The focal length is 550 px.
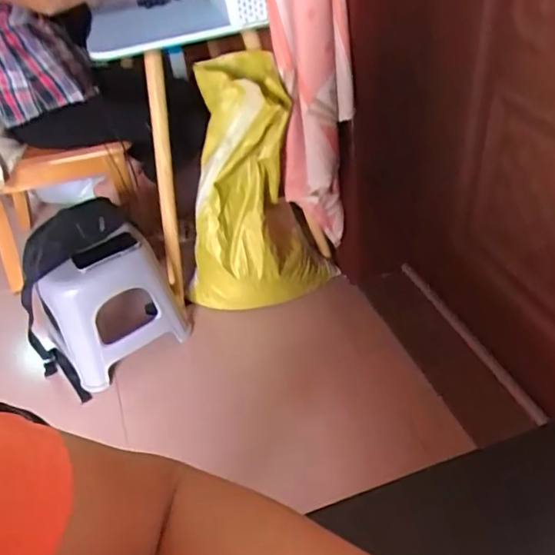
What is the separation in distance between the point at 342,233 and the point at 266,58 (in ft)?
1.808

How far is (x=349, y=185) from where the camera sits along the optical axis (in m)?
1.403

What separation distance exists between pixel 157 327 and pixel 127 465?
1101 millimetres

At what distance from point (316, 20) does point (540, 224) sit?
63.5cm

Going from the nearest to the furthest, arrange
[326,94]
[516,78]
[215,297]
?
[516,78]
[326,94]
[215,297]

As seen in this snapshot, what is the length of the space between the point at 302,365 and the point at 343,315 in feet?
0.675

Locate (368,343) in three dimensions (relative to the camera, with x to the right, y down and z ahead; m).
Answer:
(0.245, 0.177, 1.486)

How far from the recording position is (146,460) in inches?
12.54

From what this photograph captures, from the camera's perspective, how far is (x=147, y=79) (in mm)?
1176

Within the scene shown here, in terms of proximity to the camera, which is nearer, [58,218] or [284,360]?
[58,218]

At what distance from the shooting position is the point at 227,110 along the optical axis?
53.64 inches

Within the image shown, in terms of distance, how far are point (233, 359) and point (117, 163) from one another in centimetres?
64.1

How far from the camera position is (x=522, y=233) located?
1.272 meters

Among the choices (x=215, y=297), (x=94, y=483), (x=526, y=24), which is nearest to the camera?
(x=94, y=483)

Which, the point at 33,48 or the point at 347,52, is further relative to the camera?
the point at 33,48

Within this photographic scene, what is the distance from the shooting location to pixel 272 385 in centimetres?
162.1

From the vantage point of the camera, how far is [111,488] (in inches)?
11.56

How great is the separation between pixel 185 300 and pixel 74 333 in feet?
1.080

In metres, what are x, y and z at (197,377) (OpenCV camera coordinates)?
(-0.242, 0.305, 1.682)

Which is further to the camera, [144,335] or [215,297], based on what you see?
[215,297]

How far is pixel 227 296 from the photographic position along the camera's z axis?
1.512m

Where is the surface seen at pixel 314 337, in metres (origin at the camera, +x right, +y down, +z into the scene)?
(0.105, 0.169, 1.549)

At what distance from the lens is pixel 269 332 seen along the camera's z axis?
157.1 cm
